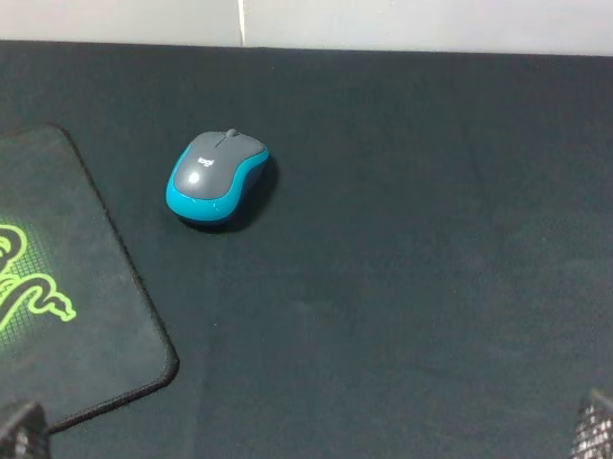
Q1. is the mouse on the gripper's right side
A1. No.

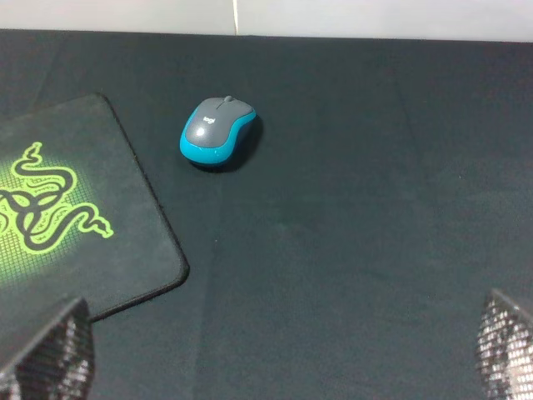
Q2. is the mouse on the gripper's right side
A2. No.

